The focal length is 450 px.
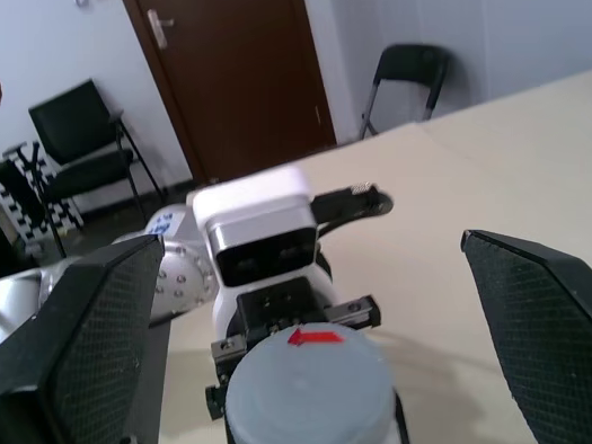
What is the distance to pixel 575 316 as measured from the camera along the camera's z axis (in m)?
0.067

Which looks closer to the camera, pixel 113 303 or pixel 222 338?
pixel 113 303

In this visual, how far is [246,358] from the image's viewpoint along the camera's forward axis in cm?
13.6

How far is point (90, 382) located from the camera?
0.208ft

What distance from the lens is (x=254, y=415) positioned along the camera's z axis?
118mm

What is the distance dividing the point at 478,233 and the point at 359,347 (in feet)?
0.179

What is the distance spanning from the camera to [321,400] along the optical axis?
0.392 ft

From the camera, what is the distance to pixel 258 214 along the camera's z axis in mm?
169

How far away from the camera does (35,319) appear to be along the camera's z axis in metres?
0.063

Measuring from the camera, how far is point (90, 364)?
0.064m

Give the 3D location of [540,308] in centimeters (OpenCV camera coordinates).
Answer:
(4.1, 1.5, 7.6)

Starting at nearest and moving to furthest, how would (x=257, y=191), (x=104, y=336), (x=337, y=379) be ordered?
(x=104, y=336)
(x=337, y=379)
(x=257, y=191)

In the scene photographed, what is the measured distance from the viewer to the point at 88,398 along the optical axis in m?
0.063

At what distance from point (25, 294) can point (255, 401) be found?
24.4 centimetres

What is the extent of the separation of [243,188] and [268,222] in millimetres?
18

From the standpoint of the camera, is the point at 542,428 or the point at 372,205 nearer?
the point at 542,428

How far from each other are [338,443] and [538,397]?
0.050m

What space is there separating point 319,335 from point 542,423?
77 mm

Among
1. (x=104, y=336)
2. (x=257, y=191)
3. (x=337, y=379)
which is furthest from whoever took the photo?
(x=257, y=191)

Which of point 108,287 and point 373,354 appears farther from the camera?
point 373,354

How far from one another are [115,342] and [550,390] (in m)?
0.072

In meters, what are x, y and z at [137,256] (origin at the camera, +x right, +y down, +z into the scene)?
(-0.031, 0.007, 0.085)

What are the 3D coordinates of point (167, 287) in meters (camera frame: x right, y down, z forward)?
(-0.085, 0.043, 0.286)
